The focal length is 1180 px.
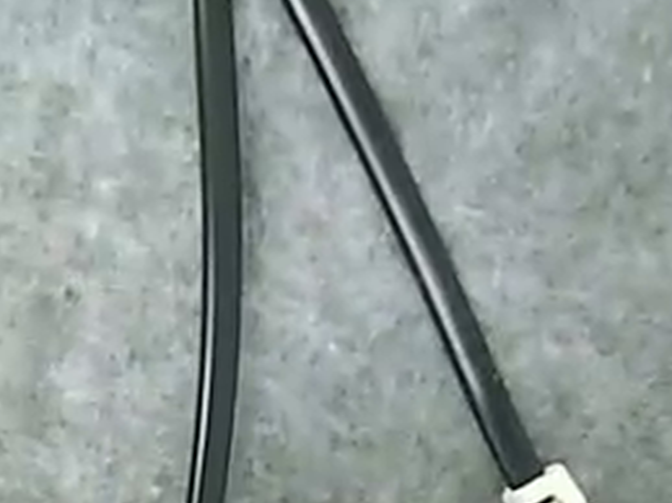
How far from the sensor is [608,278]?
0.548 feet

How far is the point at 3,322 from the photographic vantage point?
15.1 cm

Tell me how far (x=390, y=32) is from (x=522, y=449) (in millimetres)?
59

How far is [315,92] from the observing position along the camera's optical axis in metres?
0.160

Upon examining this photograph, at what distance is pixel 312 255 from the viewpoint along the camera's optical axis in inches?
6.26

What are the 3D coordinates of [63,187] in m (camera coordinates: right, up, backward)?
(-0.036, 0.008, -0.153)

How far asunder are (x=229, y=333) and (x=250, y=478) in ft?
0.066

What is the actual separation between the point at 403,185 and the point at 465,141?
0.036 feet

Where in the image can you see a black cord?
(214,296)

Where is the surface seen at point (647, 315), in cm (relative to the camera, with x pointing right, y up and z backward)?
(4.3, -0.9, -16.8)

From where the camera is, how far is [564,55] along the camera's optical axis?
167 mm

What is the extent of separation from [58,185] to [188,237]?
0.060 feet

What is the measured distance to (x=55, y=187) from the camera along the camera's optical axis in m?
0.153

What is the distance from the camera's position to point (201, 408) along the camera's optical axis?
15.2 centimetres

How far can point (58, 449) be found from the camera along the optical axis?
0.152 meters
